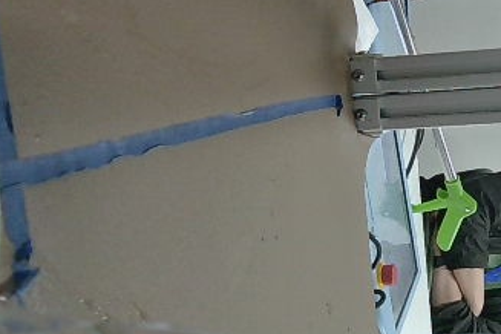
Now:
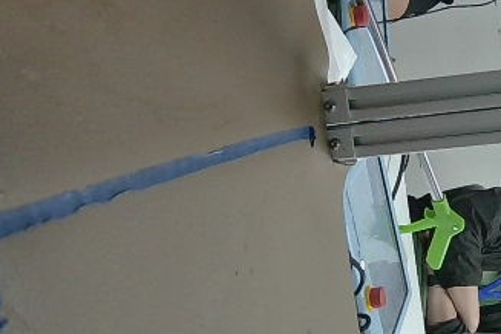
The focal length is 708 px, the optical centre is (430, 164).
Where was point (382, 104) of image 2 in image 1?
[409, 76]
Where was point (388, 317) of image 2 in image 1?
[398, 296]
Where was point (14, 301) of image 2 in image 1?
[46, 250]
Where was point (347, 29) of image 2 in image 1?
[370, 2]
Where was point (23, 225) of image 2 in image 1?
[57, 173]
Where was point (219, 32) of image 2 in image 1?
out of view
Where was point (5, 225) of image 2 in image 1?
[39, 171]
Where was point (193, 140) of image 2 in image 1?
[225, 98]
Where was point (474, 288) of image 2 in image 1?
[480, 271]
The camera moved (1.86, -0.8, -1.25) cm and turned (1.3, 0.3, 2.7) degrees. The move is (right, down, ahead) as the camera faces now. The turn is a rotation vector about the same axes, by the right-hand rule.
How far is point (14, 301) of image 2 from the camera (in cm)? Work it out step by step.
Match in image 1: (46, 250)
Lens distortion: small
Corrected for the turn = (46, 250) rotated by (-1.3, -0.3, -2.7) degrees = (45, 285)
Shift in x = 45 - 14 = 31 px
Pixels from centre = 45 - 430 = -385 px
Depth = (focal length * move right - pixels from centre * move ahead) / shift = (708 * 1.86 - (-385) * (-1.25)) / 31 = (1316.88 - 481.25) / 31 = 835.63 / 31 = 27.0 cm
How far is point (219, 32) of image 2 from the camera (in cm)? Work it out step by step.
Match in image 1: out of view, so can't triangulate
Depth ≈ 44.8 cm
